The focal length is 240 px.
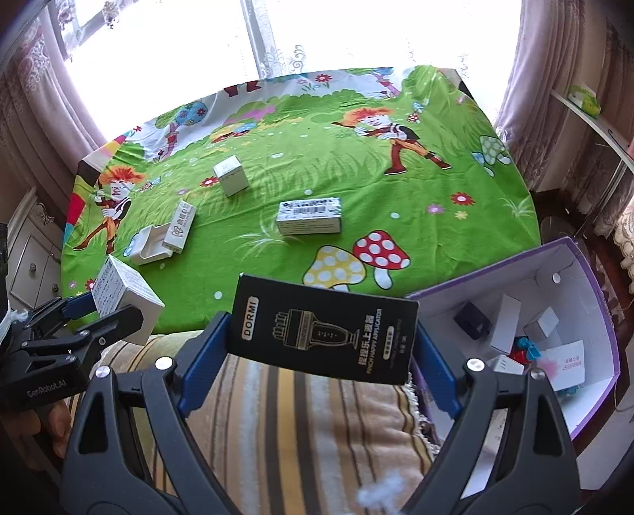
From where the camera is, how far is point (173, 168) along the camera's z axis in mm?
454

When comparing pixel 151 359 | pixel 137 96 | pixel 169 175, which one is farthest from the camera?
pixel 137 96

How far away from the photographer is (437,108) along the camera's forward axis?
399 millimetres

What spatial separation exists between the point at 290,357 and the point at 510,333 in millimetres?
306

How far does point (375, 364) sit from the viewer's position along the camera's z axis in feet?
0.30

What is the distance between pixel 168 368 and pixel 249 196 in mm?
309

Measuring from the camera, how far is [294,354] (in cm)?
9.5

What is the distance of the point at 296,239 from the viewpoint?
28.7 cm

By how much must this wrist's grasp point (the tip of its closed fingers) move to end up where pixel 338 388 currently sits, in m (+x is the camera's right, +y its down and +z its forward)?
(0.010, 0.057, 0.011)

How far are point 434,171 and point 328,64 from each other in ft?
1.67

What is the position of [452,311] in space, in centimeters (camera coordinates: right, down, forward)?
(18.5, 9.3, 30.0)

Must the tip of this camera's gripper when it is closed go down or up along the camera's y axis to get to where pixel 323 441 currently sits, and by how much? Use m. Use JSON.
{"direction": "down", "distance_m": 0.074}

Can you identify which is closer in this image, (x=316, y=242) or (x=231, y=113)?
(x=316, y=242)

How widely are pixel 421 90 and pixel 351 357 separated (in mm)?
561

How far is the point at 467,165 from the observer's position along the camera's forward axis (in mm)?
322

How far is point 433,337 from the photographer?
8.7 cm

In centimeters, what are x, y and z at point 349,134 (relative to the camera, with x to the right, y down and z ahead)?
(5.3, -20.8, 41.9)

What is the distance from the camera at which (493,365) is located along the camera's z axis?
204 millimetres

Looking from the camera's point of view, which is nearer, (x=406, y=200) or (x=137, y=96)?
(x=406, y=200)

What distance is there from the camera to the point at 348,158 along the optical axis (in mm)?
371

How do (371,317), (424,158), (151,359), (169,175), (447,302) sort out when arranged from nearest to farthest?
1. (371,317)
2. (151,359)
3. (447,302)
4. (424,158)
5. (169,175)

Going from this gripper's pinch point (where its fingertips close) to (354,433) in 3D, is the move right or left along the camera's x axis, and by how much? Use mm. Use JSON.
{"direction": "right", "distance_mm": 19}

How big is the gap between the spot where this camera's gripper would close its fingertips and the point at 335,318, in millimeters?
32

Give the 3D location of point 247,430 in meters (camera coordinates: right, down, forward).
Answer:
(-0.044, 0.110, 0.109)

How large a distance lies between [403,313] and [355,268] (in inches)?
6.23

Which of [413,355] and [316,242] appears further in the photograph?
[316,242]

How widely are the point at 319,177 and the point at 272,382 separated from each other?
0.922 ft
